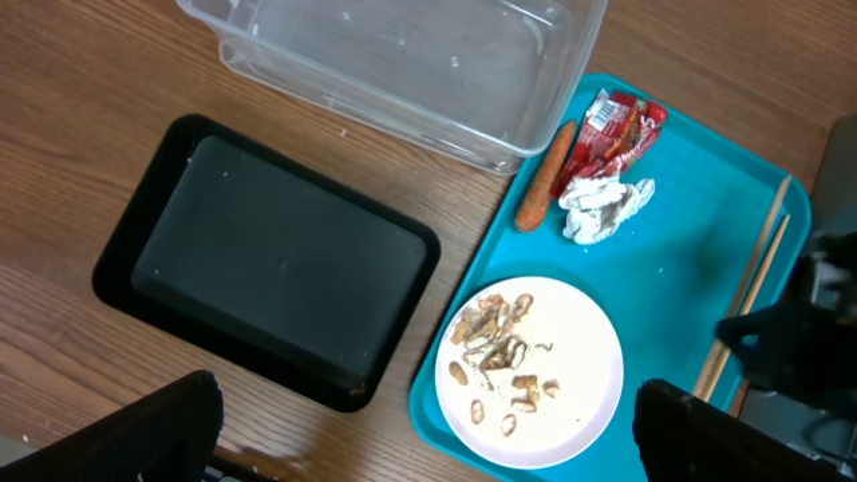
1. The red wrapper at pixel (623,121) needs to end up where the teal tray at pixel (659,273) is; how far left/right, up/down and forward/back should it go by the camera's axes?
Right: 4.4 centimeters, down: 15.6 centimeters, forward: 1.4 centimeters.
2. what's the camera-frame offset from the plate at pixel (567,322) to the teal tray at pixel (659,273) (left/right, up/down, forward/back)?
Right: 10.4 centimeters, up: 4.7 centimeters, forward: 2.0 centimeters.
